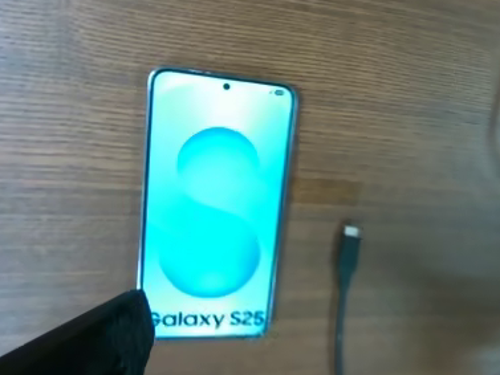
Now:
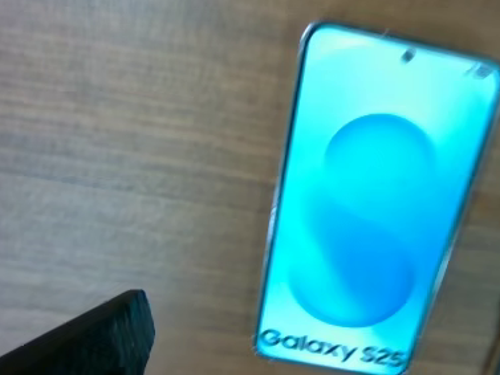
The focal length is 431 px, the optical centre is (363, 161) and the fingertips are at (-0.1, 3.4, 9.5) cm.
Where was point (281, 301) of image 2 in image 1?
[156, 286]
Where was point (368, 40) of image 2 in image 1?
[197, 77]
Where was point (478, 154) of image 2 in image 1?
[287, 149]
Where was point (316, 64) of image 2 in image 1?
[161, 97]
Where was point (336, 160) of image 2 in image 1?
[186, 166]
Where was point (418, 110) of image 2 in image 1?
[240, 122]
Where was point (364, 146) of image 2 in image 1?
[205, 152]
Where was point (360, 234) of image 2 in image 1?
[212, 220]
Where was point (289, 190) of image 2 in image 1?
[152, 193]
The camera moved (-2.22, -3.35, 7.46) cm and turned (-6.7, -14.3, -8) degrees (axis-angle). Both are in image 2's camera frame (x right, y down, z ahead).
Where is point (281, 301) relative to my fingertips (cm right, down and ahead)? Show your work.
Same point in image 1: (156, 286)
Lens distortion: small
Corrected for the turn = (156, 286) rotated by (6.7, 14.3, 8) degrees = (269, 205)
Shift in y = 205 - 301 = -96 px
Pixels from centre = 205 - 161 = 44 px
Depth = (focal length × move down - pixels from centre × move ahead) / shift = (431 × (-3.35) - 44 × 7.46) / (-96) = (-1443.85 - 328.24) / (-96) = -1772.09 / (-96) = 18.5 cm
Right of the camera = (x - centre x) × depth / focal length = (281 - 363) × 18.5 / 431 = -3.5 cm
Down from the camera = (y - centre y) × depth / focal length = (301 - 161) × 18.5 / 431 = 6.0 cm
From the fingertips = (right, down, depth) - fingertips = (-3.5, 6.0, 18.5) - (-0.1, 3.4, 9.5) = (-3.4, 2.6, 9.0) cm
If I closed now, would that point be between the fingertips? no
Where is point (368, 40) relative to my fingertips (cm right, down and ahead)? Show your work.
Same point in image 1: (197, 77)
Lens distortion: small
Corrected for the turn = (197, 77) rotated by (6.7, 14.3, 8) degrees = (324, 15)
Shift in x = 324 - 368 = -44 px
Pixels from centre = 324 - 363 = -39 px
Depth = (focal length × move right - pixels from centre × move ahead) / shift = (431 × (-2.22) - (-39) × 7.46) / (-44) = (-956.82 - (-290.94)) / (-44) = -665.88 / (-44) = 15.1 cm
Right of the camera = (x - centre x) × depth / focal length = (368 - 363) × 15.1 / 431 = 0.2 cm
Down from the camera = (y - centre y) × depth / focal length = (40 - 161) × 15.1 / 431 = -4.2 cm
From the fingertips = (right, down, depth) - fingertips = (0.2, -4.2, 15.1) - (-0.1, 3.4, 9.5) = (0.3, -7.6, 5.6) cm
If I closed now, would that point be between the fingertips? no
